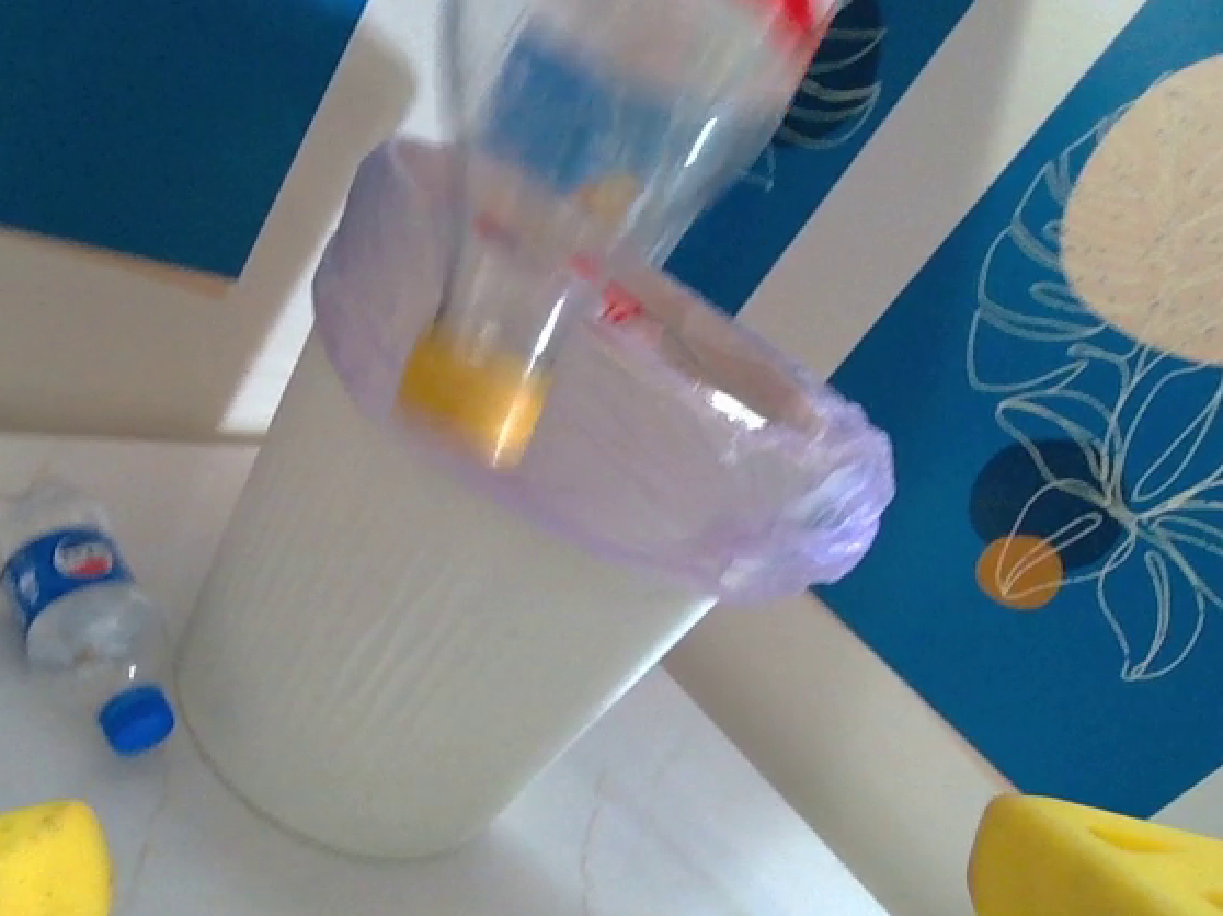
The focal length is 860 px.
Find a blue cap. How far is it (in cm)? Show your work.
Location: (139, 722)
Endpoints: (123, 691), (151, 748)
Size in pixels = √((151 − 123)² + (748 − 691)²) = 64 px
True size ≈ 3.0 cm
Distance = focal length × true size / size in pixels = 860 × 3.0 / 64 = 40.3 cm
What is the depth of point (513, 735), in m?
0.41
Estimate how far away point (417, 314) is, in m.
0.31
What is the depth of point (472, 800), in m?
0.44
